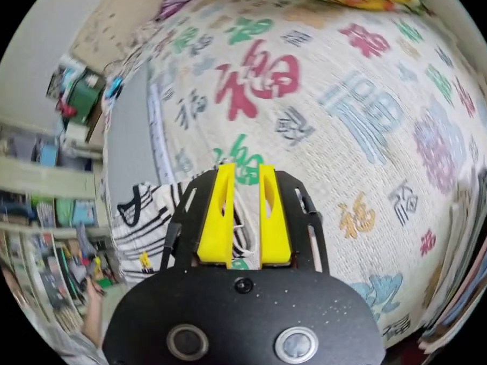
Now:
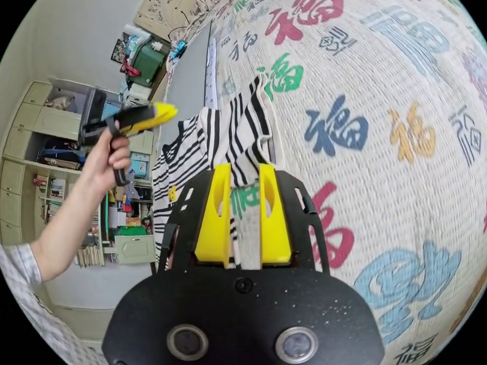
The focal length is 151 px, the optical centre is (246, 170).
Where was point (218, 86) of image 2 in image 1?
[170, 156]
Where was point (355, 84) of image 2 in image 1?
[312, 182]
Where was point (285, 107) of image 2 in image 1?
[251, 200]
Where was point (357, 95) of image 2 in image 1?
[314, 193]
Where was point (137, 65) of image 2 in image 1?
[72, 103]
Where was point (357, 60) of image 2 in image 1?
[314, 155]
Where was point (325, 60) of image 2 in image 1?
[283, 151]
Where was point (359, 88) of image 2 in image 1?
[316, 186]
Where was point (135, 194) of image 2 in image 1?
[90, 248]
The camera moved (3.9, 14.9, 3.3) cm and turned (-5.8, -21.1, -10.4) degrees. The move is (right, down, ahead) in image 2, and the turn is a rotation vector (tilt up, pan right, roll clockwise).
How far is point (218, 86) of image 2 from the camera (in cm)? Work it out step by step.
Same point in image 1: (170, 156)
Lens distortion: too large to triangulate
Depth by eye ≈ 41.5 cm
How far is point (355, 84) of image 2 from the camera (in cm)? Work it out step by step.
Same point in image 1: (312, 182)
Lens distortion: too large to triangulate
Depth by eye ≈ 16.5 cm
